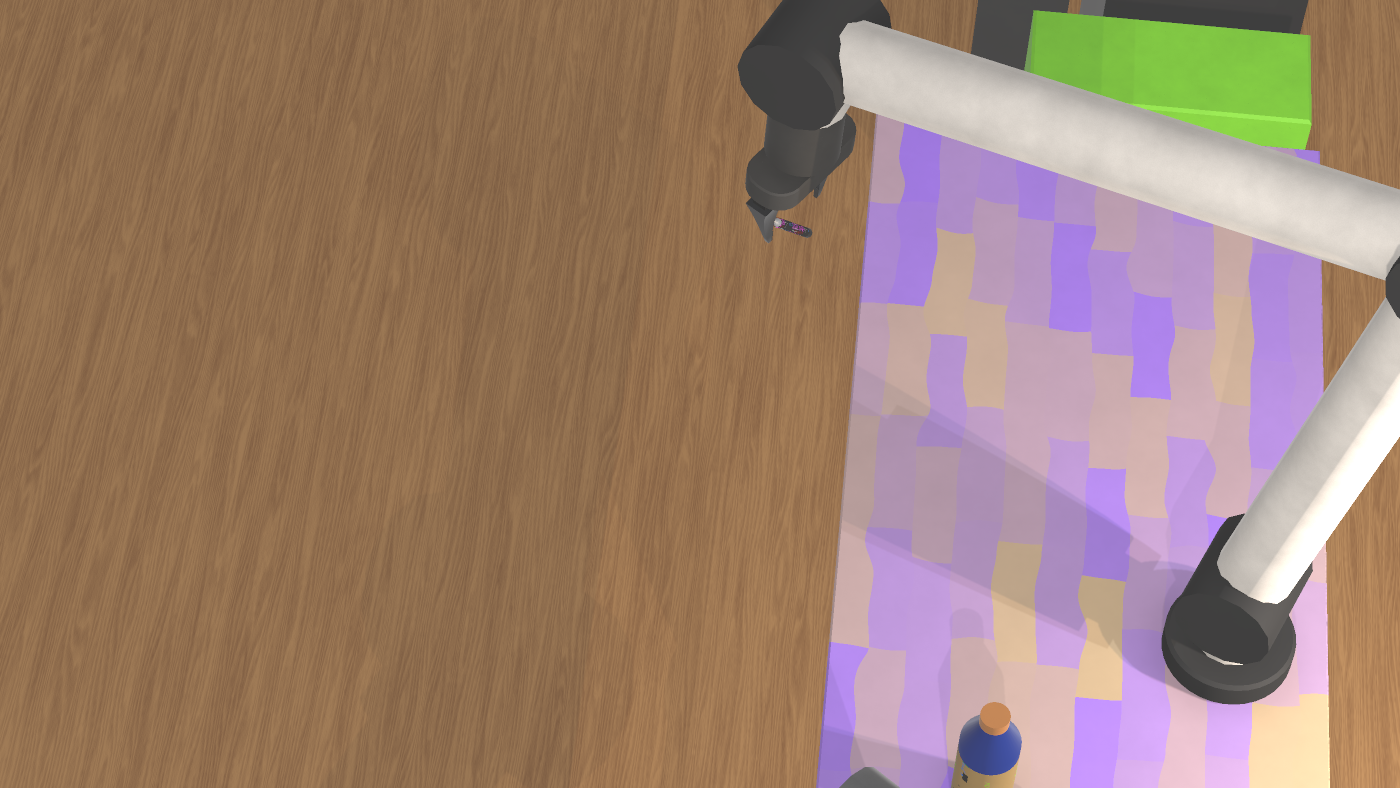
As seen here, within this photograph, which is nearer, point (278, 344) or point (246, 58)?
point (278, 344)

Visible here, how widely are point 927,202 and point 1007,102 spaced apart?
839mm

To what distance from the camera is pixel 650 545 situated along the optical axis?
14.126ft

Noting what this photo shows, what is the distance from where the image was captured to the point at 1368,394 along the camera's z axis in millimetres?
3014

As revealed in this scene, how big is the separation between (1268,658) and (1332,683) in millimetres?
799

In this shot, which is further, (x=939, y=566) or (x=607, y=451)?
(x=607, y=451)

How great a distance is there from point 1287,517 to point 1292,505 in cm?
2.1

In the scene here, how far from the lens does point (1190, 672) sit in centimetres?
343.4

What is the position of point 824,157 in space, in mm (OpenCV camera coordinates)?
(120, -227, 3201)

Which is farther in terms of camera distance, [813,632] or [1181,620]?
[813,632]

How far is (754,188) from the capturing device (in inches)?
126.74

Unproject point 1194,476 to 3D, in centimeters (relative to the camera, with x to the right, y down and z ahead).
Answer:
(53.7, 9.0, 362.2)

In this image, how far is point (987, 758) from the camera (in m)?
3.269

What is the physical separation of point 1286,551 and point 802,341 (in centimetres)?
135.2

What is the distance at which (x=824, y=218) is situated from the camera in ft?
15.218

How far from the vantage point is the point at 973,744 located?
3272mm

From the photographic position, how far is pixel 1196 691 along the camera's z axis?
3.447 metres
